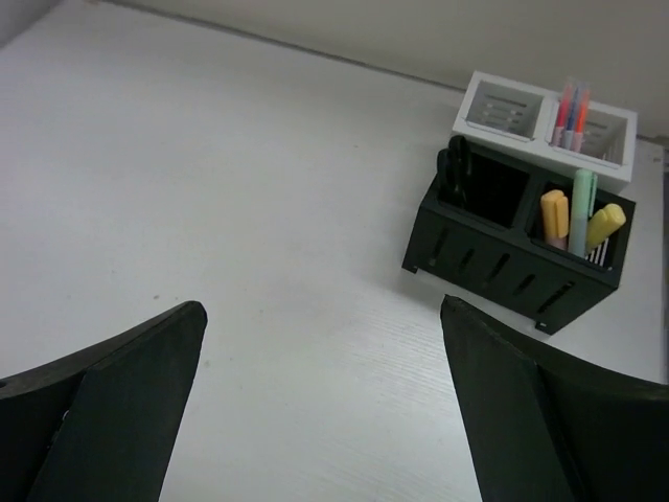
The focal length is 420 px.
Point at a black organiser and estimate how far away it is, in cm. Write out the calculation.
Pixel: (486, 246)
Edges: (420, 204), (619, 278)
Size in pixels = sqrt((619 - 420)^2 + (278 - 204)^2) = 212 px
Real size ≈ 18.8 cm
Distance = focal length * real size / size in pixels = 420 * 18.8 / 212 = 37.2 cm
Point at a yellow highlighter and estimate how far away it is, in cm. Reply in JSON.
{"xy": [609, 219], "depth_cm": 37.7}
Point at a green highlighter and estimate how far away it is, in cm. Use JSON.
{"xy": [583, 192], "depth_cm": 38.6}
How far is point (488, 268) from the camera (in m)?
0.436
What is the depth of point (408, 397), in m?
0.436
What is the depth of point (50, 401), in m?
0.070
